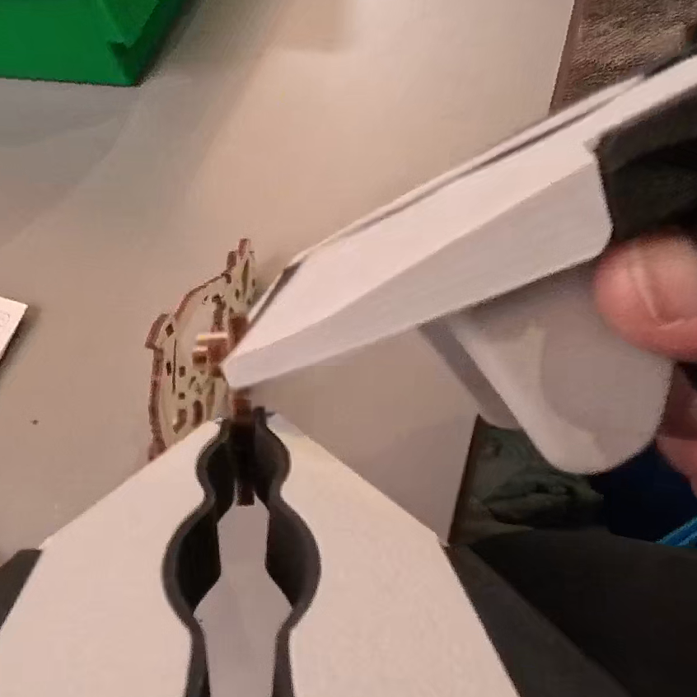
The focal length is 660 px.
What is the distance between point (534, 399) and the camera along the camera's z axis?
124mm

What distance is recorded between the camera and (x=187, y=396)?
0.21 m

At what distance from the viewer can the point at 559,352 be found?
12.3cm

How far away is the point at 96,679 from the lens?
0.07m

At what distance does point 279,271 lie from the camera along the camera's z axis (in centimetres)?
26.3

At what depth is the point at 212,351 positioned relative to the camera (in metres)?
0.13
